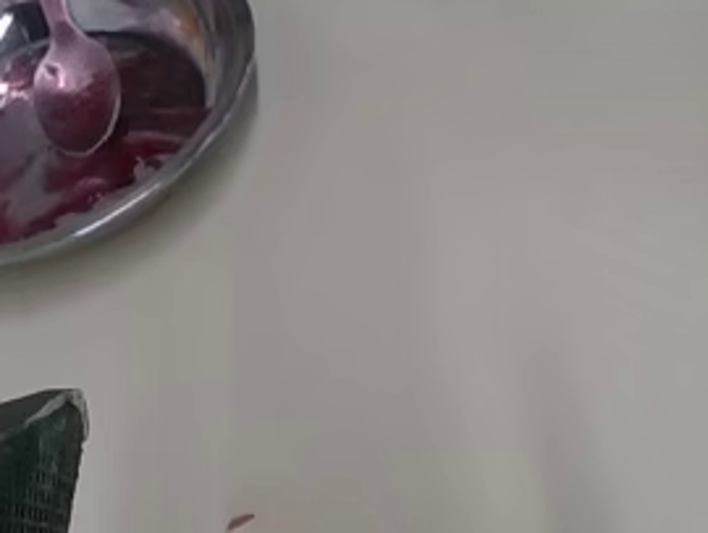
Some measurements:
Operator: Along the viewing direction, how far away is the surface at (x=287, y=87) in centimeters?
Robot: 32.1 centimetres.
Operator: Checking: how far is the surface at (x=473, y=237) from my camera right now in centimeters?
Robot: 27.2 centimetres.
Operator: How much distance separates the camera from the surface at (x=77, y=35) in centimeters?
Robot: 32.5 centimetres.
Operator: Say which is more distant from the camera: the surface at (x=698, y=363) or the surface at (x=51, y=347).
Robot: The surface at (x=51, y=347).
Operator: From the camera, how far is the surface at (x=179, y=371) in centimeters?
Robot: 26.2 centimetres.
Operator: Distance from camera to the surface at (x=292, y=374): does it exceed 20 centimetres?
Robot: Yes.
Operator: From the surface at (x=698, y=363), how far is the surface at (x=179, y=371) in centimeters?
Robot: 12.5 centimetres.
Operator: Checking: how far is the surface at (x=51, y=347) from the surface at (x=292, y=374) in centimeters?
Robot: 6.8 centimetres.
